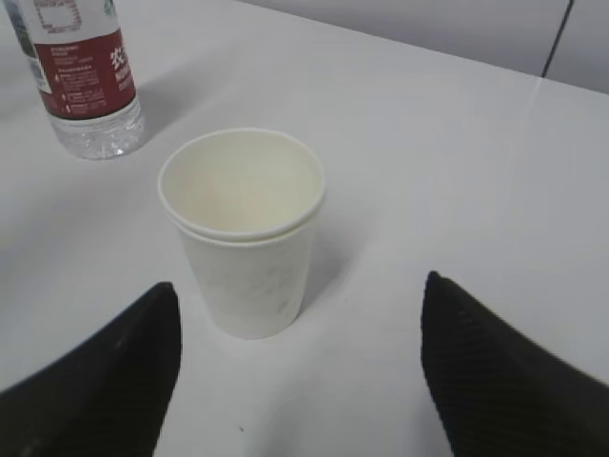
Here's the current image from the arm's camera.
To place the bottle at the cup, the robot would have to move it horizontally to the right in the image.
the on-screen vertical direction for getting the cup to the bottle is up
